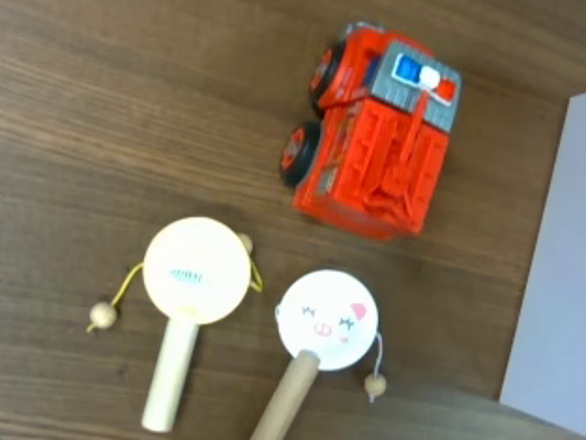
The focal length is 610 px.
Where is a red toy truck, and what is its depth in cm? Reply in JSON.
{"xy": [362, 160], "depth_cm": 25.3}
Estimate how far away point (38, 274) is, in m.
0.276
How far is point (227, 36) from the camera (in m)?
0.303
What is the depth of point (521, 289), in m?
0.362
